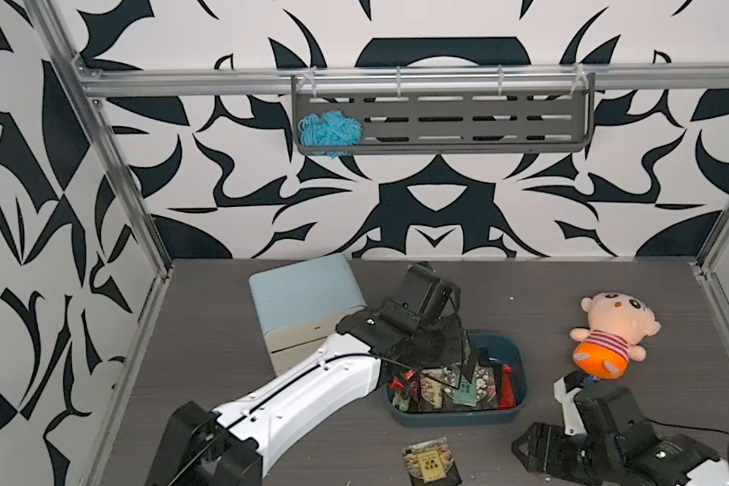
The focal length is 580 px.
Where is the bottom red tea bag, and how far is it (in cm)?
(506, 401), 99.6 cm
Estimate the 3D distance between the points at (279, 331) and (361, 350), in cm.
33.4
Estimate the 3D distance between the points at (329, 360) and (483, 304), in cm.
69.1
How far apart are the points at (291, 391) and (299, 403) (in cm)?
1.4
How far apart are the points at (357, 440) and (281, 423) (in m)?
0.455
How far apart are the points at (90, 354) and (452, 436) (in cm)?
65.2
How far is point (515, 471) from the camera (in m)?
0.930
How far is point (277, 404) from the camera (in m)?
0.525
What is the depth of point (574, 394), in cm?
68.6
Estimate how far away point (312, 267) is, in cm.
99.3
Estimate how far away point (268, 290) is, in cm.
96.9
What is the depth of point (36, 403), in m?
0.873
